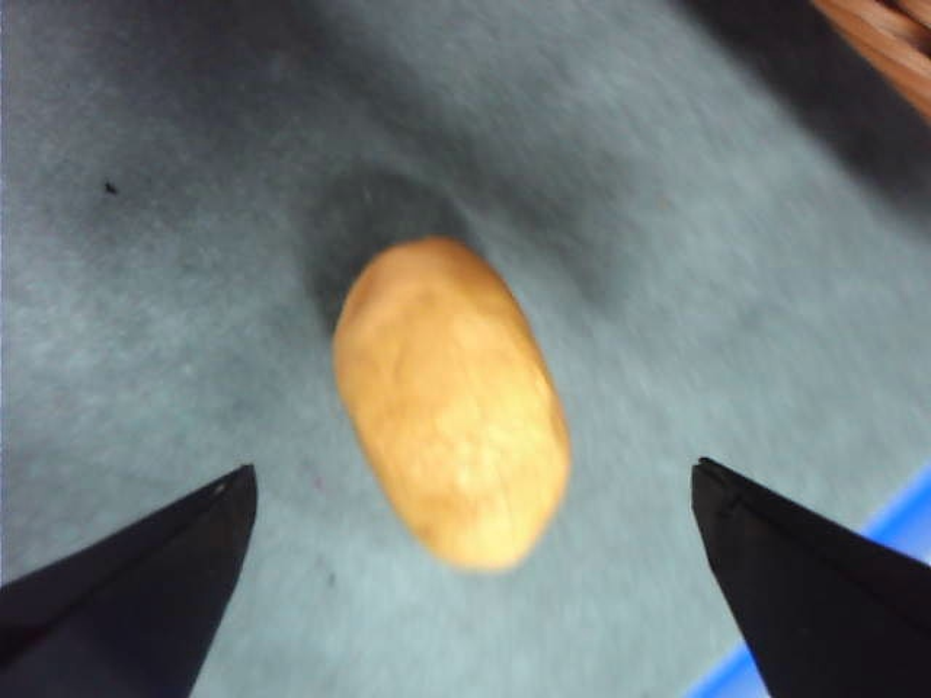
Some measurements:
Prompt: Which way should you move, and how far in each direction, so you point directly at the wicker basket at 890,32 in centimetres?
Response: Needs 10 cm to the right and 9 cm up to point at the wicker basket at 890,32.

Prompt: gripper pushed 15 cm where it points... still short of the wicker basket at 890,32? (Y/N)
Response: N

